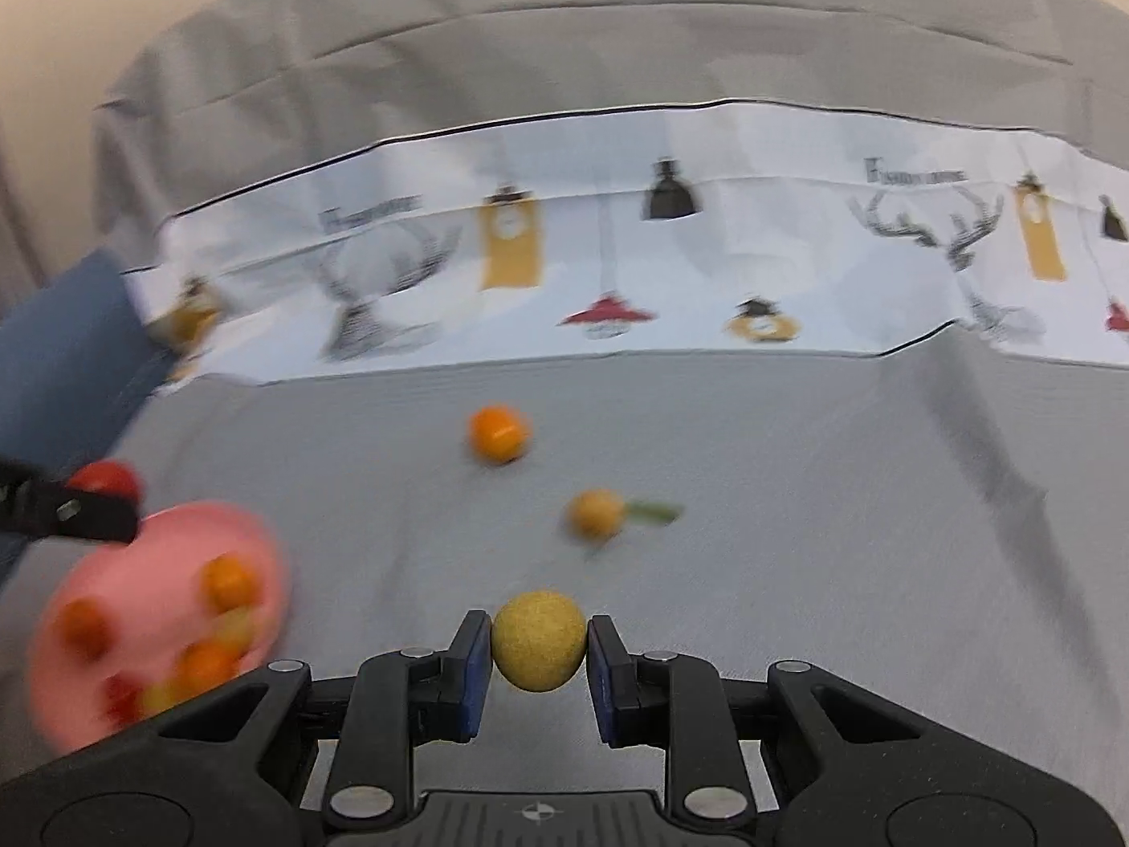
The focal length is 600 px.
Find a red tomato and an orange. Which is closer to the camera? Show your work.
Red tomato: pixel (120, 694), depth ≈ 25.9 cm
Orange: pixel (499, 429), depth ≈ 39.3 cm
Comparison: 25.9 < 39.3
Closer to the camera: red tomato
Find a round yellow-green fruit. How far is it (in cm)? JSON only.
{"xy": [539, 629], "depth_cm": 13.3}
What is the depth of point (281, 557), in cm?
36.7
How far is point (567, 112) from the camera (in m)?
0.53
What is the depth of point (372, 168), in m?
0.56
